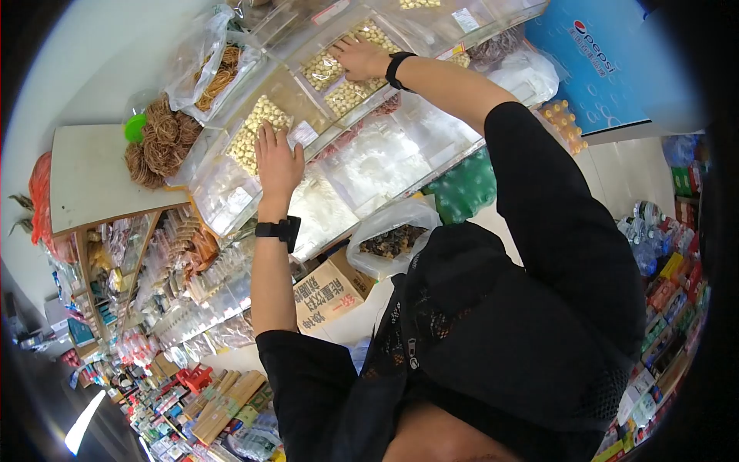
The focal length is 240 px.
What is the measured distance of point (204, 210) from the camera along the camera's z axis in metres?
0.586

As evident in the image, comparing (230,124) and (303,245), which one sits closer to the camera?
(230,124)

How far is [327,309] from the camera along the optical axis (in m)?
0.804

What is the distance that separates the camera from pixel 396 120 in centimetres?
67.1

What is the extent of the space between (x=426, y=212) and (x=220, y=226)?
2.014ft

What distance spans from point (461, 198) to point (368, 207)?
0.355 metres

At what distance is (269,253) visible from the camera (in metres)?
0.350

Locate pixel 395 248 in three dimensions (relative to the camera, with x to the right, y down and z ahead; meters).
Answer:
(0.134, 0.075, 0.804)

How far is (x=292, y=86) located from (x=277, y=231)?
33.8 centimetres

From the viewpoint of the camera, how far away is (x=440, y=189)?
2.707ft

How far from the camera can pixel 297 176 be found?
1.307ft

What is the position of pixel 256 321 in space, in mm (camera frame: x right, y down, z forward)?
(-158, 150, 331)

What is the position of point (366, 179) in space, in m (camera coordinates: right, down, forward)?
(0.034, -0.153, 0.760)

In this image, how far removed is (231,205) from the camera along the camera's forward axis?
22.43 inches

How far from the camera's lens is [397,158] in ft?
2.347

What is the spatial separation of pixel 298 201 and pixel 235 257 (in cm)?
33.2

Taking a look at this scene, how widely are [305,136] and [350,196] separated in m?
0.359

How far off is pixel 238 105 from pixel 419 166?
56.3 centimetres

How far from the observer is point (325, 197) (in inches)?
32.61
